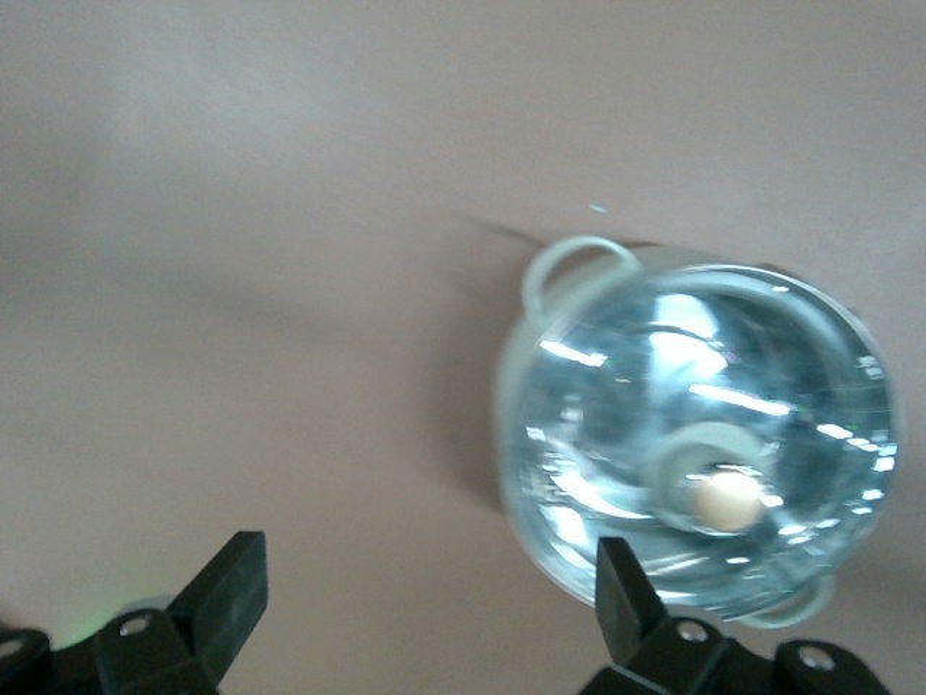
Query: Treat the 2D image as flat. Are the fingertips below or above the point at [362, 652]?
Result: above
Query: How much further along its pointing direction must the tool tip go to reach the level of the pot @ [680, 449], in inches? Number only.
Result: 5.7
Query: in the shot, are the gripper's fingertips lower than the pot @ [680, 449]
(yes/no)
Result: yes
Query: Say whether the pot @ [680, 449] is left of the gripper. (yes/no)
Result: no
